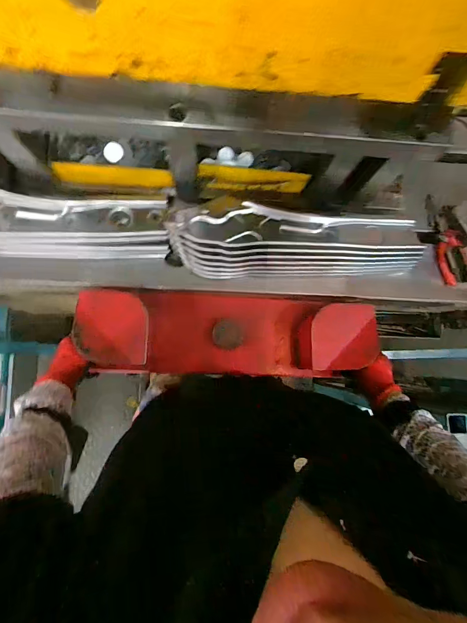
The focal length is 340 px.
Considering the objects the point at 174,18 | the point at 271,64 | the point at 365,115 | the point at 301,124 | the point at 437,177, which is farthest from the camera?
the point at 437,177

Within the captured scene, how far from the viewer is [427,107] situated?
438 mm

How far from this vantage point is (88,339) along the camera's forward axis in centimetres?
60.7

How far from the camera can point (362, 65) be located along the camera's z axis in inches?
7.91

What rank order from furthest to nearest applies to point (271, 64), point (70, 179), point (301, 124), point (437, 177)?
1. point (437, 177)
2. point (70, 179)
3. point (301, 124)
4. point (271, 64)

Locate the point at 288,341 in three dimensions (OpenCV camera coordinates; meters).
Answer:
(0.110, 0.059, 0.679)

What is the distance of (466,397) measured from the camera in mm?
1157

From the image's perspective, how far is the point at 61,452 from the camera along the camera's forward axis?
44.2 cm

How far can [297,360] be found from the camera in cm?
66.9

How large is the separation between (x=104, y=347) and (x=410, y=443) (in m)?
0.520

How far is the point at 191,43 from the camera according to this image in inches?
7.45

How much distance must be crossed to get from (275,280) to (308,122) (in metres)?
0.277

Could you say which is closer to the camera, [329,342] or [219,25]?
[219,25]

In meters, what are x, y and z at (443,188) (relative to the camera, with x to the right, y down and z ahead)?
(0.433, -0.253, 0.700)

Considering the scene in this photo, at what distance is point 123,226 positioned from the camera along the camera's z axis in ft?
2.011

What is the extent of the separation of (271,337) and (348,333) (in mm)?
149

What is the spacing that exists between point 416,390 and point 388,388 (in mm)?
973

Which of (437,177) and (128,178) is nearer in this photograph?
(128,178)

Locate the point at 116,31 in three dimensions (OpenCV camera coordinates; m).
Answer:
(-0.063, -0.152, 0.184)

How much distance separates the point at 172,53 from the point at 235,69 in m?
0.037

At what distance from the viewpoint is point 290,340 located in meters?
0.678

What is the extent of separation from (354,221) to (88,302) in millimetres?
497
